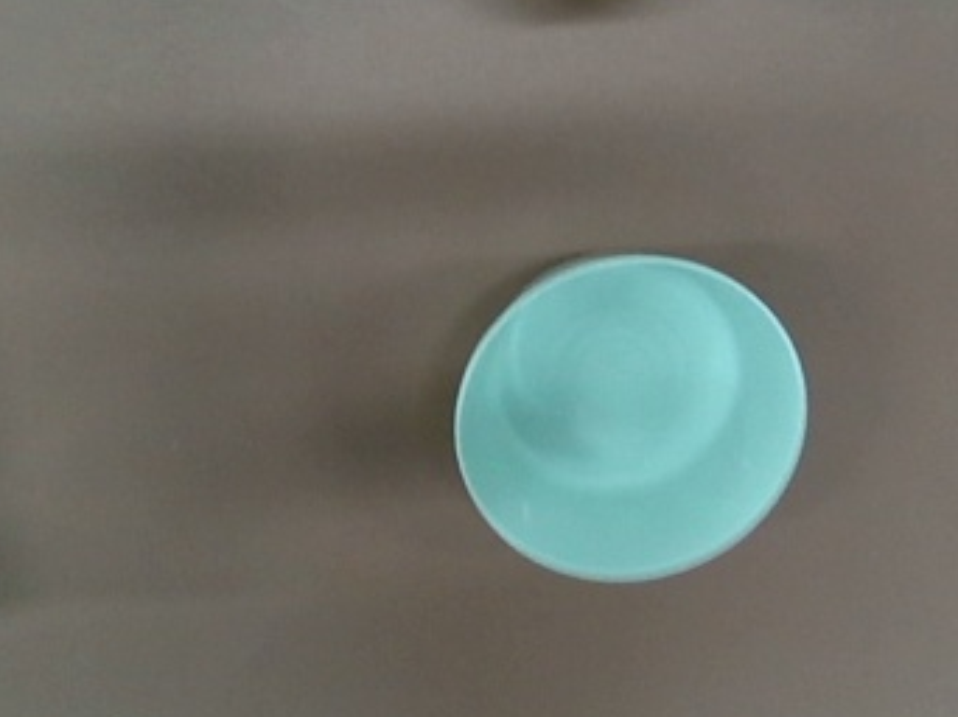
gripper opening for the pale mint-green bowl at (631,410) - 12 centimeters.
the pale mint-green bowl at (631,410) range from camera - 42 centimeters.
